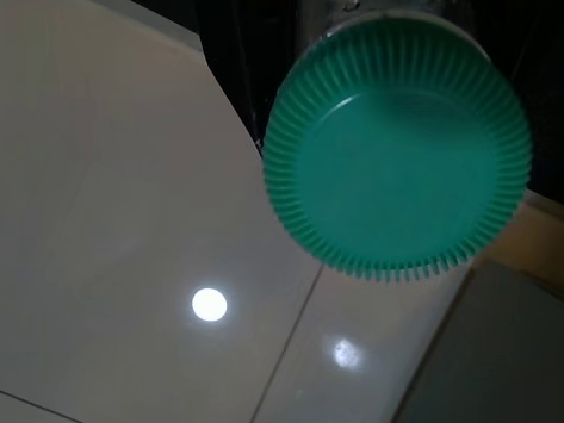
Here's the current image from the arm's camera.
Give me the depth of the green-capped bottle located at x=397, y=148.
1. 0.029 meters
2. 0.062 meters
2
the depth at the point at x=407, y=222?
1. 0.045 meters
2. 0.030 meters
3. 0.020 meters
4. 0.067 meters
4
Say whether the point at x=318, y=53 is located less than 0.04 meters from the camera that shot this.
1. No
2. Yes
1
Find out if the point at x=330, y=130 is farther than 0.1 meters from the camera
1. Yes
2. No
2
